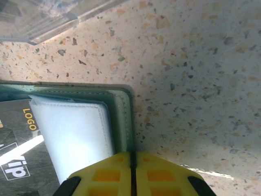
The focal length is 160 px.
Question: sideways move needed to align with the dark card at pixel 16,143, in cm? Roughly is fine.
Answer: 8 left

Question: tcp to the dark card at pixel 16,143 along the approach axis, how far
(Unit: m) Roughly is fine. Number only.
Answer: 0.02

